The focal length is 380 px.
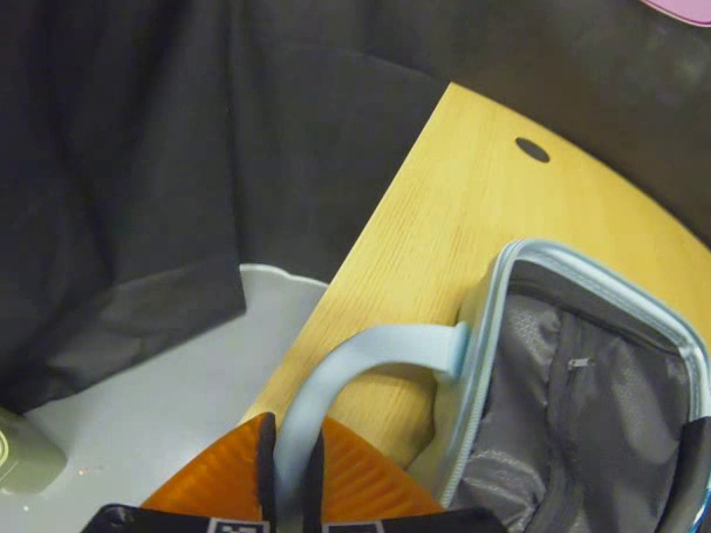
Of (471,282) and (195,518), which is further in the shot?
(471,282)

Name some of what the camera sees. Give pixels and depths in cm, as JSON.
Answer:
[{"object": "lined lid", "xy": [581, 426], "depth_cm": 18.7}, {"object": "white floor", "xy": [159, 426], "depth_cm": 67.3}]

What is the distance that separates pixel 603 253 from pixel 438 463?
0.354m

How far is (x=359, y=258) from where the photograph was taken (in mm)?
267

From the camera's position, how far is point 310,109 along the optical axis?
602 mm

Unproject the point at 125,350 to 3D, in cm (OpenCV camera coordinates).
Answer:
(-50.1, 21.5, 69.7)

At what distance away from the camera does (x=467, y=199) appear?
344 mm

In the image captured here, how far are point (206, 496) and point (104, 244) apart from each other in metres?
0.631

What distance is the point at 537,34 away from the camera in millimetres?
394

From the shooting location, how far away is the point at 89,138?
39.8 centimetres

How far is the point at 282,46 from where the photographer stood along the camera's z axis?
1.652ft

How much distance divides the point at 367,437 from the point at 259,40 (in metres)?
0.626

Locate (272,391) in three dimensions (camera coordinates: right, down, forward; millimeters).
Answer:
(-44, 78, 190)

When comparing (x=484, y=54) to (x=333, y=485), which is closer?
(x=333, y=485)

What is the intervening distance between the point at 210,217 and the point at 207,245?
0.266ft

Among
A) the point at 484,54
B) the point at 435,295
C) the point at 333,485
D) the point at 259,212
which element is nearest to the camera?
the point at 333,485

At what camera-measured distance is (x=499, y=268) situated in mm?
188

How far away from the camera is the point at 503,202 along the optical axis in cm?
35.8
